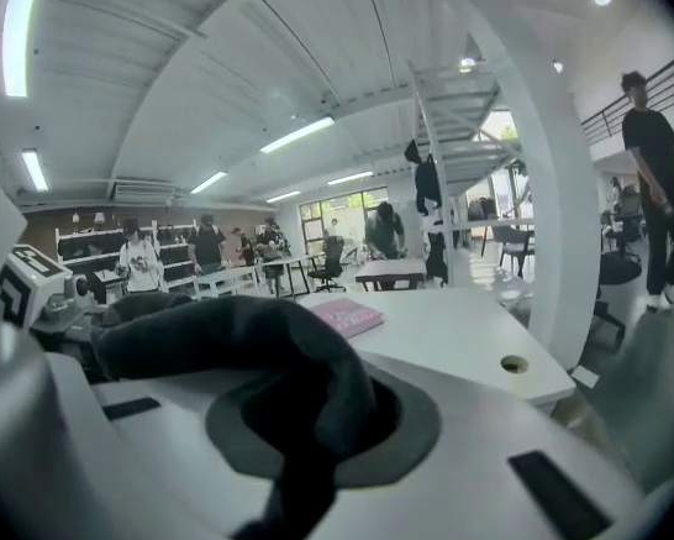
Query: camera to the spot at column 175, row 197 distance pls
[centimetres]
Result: 330.9cm
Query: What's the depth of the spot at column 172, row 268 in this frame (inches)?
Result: 132.5in
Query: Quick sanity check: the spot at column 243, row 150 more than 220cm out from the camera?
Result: yes
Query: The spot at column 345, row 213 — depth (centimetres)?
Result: 467.2cm
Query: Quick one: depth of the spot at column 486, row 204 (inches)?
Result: 175.4in
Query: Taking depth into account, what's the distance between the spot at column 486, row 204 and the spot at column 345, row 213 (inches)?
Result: 167.9in
